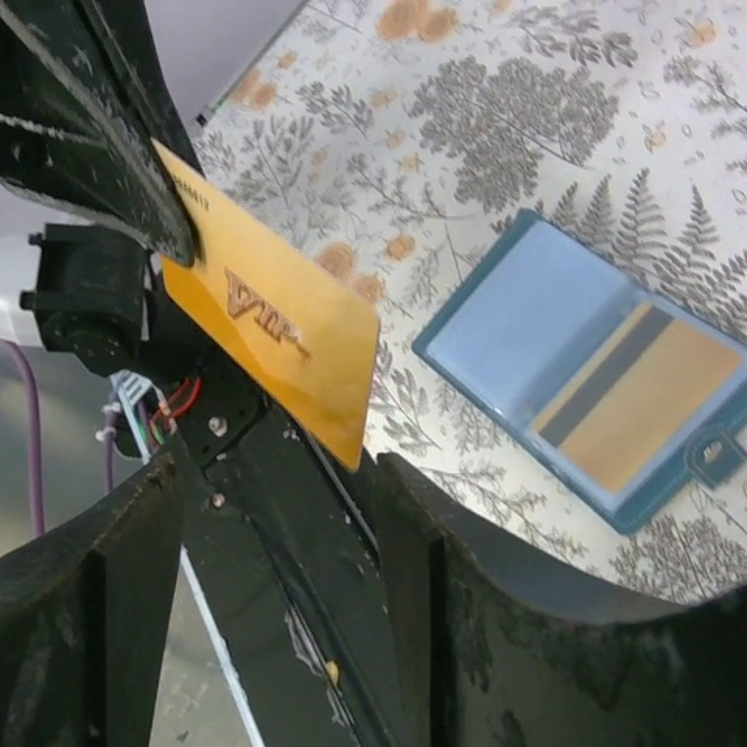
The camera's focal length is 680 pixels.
[request] which is bigger, the tan-gold credit card @ (657, 366) or the card holder @ (617, 385), in real life?
Options: the tan-gold credit card | the card holder
[reply] the card holder
[request] which way does the gold card @ (277, 312) need to move to get to the tan-gold credit card @ (657, 366)? left or right?
Options: right | left
[reply] right
[request] Does the card holder @ (617, 385) need to be pushed right or left to be horizontally centred in the photo?
Options: right | left
[reply] left
[request] So to get the gold card @ (277, 312) to the card holder @ (617, 385), are we moving it closer to the camera or farther from the camera?
Options: closer | farther
[reply] farther
[request] Would a robot that picked up the gold card @ (277, 312) and carried it to the tan-gold credit card @ (657, 366) need to move it farther from the camera or closer to the camera?
Options: closer | farther
[reply] farther
